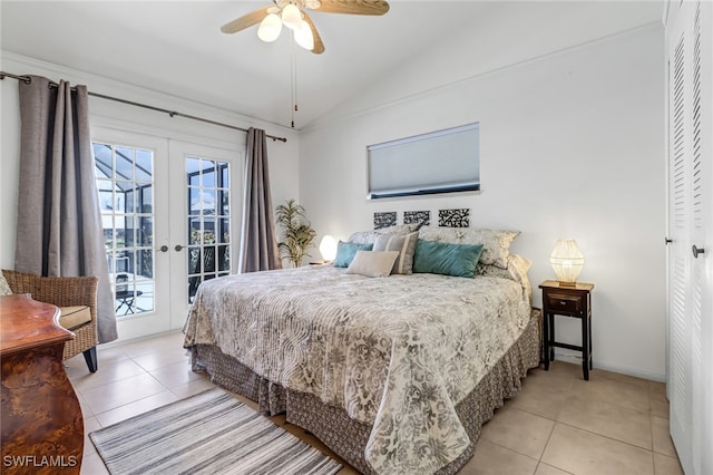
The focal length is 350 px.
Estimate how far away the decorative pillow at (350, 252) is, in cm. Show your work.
Endpoints: (336, 248), (371, 248)
True size ~ 34.3 cm
Size in pixels = 371 - 336 = 35 px
Depth = focal length * true size / size in pixels = 350 * 34.3 / 35 = 343.0 cm
